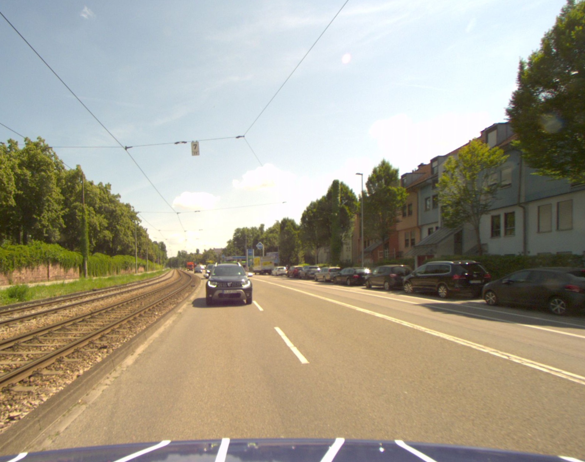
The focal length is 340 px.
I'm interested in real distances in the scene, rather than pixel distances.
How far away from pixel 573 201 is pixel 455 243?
23.3 ft

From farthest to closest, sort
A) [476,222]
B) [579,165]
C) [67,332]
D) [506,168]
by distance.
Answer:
[476,222] > [506,168] > [579,165] > [67,332]

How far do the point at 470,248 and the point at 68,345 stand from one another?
26868 millimetres

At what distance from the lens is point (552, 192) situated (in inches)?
852

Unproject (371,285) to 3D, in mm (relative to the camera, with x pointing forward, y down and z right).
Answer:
(24666, 3869, 5115)

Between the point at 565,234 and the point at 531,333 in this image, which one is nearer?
the point at 531,333

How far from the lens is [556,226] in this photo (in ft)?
70.8

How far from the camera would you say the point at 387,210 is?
33.1m

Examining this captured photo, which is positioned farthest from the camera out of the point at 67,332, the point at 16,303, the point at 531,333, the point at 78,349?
the point at 16,303

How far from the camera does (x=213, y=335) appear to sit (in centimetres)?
757

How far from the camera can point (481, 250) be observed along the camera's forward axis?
22.8 metres

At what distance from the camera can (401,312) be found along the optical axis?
1187 cm

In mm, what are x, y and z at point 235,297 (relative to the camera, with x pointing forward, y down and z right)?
(13141, 2678, -2360)

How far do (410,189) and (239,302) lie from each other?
25.4 metres

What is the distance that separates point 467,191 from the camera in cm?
2276

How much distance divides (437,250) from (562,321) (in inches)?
591

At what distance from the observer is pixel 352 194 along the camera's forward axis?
145ft

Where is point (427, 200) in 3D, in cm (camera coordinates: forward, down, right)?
(3360, -243, 1139)

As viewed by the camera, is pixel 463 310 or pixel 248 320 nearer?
pixel 248 320

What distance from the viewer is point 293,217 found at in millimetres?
64855

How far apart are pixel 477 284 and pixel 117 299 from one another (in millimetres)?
16720

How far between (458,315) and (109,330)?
1061cm

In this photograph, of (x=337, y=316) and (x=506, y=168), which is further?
(x=506, y=168)
